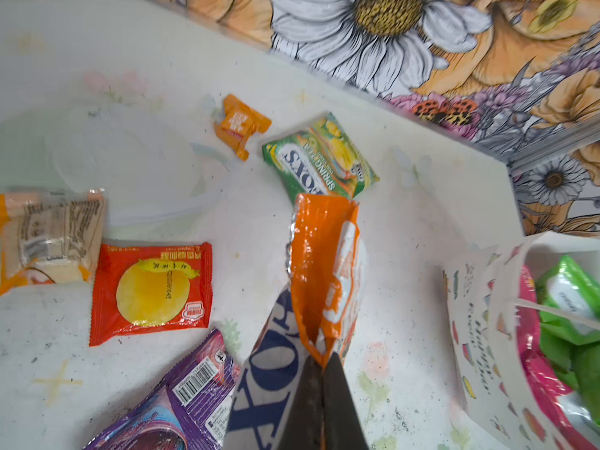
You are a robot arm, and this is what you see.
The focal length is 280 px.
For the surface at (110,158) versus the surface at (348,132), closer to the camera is the surface at (110,158).
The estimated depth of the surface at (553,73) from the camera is 47 cm.
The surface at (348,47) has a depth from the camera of 46 cm.
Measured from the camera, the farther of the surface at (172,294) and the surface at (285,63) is the surface at (285,63).
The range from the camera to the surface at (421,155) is 54 cm.
